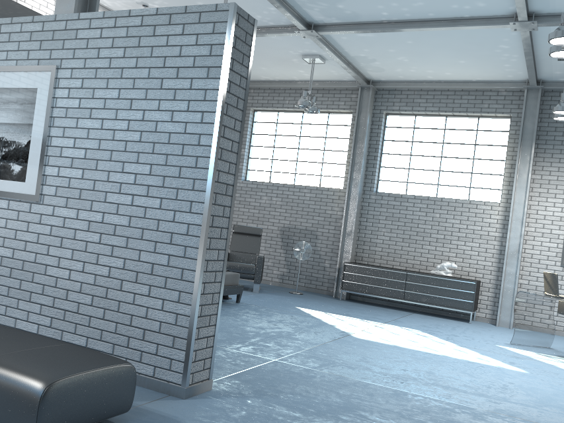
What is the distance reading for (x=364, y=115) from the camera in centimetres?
1075

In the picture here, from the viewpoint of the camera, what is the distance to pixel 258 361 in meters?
4.90

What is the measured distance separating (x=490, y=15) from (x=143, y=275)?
5534mm

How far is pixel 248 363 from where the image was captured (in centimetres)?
476

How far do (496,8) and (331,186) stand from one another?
505cm

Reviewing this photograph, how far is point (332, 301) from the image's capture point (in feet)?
33.1

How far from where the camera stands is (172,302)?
3.72 m

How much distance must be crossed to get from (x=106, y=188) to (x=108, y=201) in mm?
90

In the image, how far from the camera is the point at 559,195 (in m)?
9.46

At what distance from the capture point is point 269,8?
782cm

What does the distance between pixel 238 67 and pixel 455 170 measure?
7369 mm

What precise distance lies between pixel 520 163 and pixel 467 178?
983 mm

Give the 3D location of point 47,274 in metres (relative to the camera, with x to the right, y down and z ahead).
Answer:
(-1.69, 0.46, 4.20)

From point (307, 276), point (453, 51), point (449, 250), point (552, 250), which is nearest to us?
point (453, 51)

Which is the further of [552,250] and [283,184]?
[283,184]

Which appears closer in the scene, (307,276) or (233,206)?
(233,206)

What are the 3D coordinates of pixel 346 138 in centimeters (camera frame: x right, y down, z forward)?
(124, -140, 1128)

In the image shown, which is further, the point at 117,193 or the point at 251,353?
the point at 251,353

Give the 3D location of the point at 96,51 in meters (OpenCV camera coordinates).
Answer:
(-1.31, -1.13, 4.16)

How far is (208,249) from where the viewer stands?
3709 mm

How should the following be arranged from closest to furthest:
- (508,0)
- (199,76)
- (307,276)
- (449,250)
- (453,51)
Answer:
(199,76)
(508,0)
(453,51)
(449,250)
(307,276)

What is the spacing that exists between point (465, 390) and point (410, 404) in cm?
85

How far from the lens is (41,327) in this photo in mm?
4183
